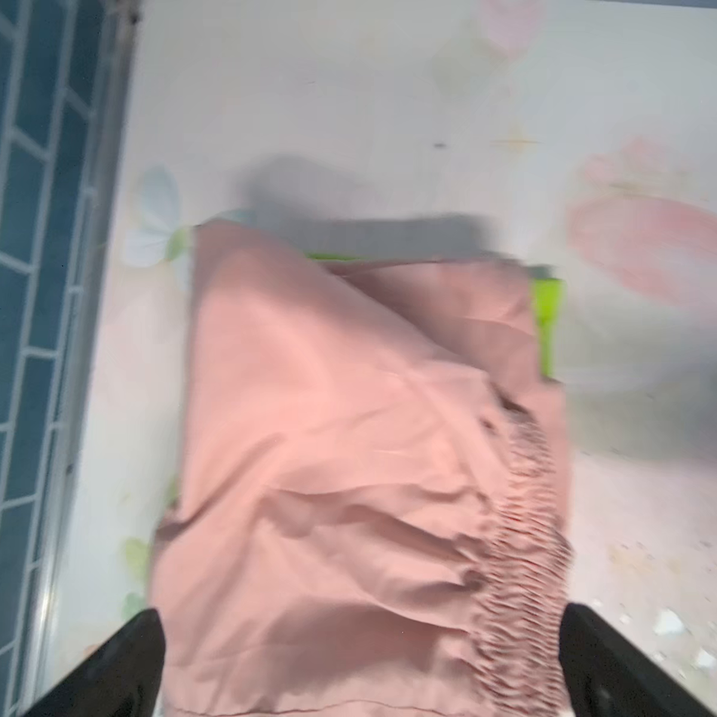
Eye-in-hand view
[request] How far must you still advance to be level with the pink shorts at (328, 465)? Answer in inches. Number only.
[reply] 6.0
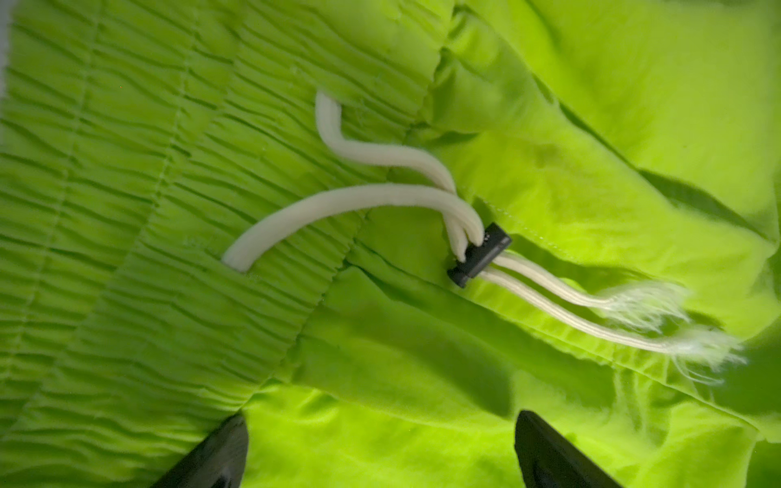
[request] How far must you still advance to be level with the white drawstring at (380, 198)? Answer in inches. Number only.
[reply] 0.8
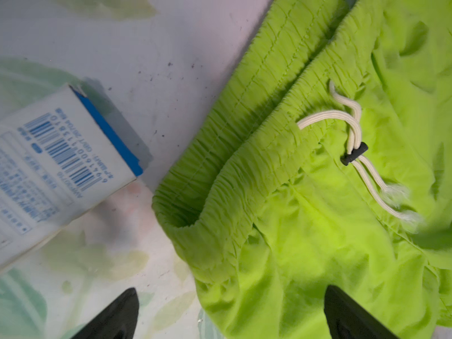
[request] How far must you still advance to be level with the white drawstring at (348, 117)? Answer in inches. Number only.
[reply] 3.6
